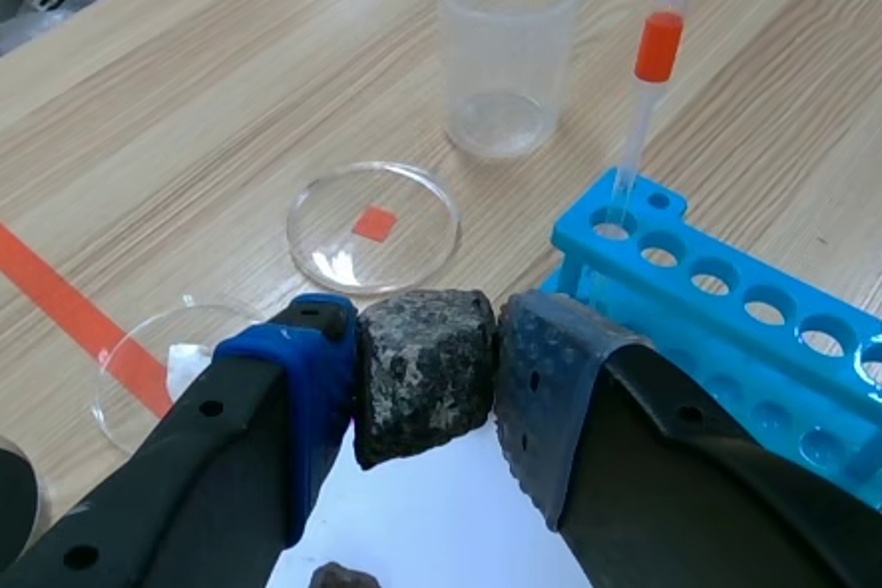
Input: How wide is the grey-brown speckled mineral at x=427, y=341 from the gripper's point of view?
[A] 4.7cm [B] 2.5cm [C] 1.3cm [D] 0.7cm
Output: [B]
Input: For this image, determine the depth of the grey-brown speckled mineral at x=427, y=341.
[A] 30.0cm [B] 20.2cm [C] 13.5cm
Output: [C]
